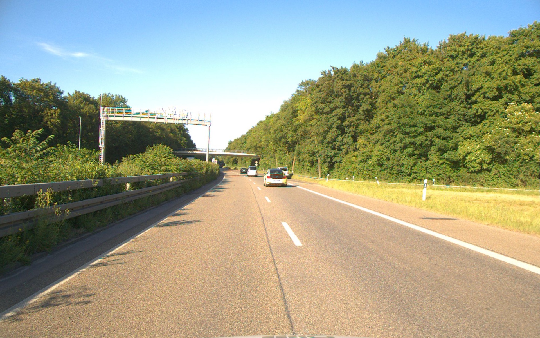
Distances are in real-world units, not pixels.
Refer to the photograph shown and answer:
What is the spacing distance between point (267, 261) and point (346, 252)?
5.62 feet

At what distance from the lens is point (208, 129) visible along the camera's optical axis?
229 ft

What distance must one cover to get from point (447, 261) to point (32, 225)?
6987 millimetres

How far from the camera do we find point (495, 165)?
40.3 m

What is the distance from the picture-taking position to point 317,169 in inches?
2814

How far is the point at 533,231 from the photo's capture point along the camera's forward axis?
1169 centimetres

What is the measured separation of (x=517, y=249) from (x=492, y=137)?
32593mm

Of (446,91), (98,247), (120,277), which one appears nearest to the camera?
(120,277)

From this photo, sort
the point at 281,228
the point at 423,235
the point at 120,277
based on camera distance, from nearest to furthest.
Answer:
the point at 120,277, the point at 423,235, the point at 281,228

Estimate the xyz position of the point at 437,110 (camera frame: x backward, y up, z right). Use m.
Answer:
(-42.80, 4.96, 15.35)

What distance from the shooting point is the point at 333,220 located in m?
13.8

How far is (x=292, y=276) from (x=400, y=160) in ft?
144

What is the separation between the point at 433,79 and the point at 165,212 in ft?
123

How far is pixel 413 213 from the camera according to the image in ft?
53.7

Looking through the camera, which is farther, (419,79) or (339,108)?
(339,108)

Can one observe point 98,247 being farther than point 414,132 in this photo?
No

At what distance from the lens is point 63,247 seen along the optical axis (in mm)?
8498

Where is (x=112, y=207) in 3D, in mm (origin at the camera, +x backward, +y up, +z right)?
(-12702, -1086, -4518)

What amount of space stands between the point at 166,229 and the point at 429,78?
4040 centimetres

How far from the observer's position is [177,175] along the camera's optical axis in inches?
999

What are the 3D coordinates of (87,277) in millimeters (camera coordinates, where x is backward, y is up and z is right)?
(-6302, -1463, -2600)

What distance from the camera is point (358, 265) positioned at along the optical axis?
729cm

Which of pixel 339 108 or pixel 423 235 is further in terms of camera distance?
pixel 339 108
